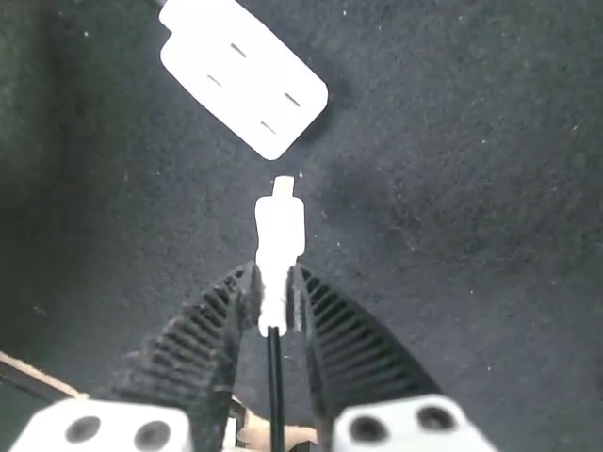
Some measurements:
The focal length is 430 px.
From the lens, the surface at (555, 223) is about 167 millimeters away.
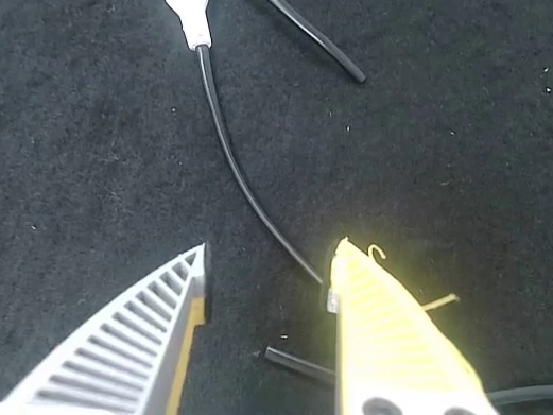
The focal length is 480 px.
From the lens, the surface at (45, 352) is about 153 millimeters away.
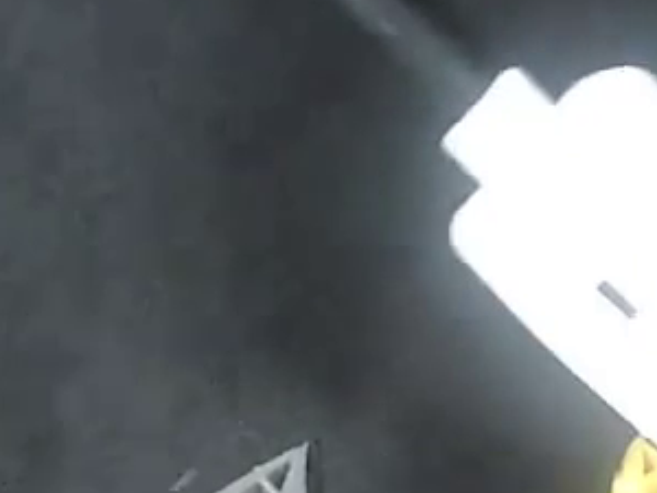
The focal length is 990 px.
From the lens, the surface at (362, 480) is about 138 millimeters away.
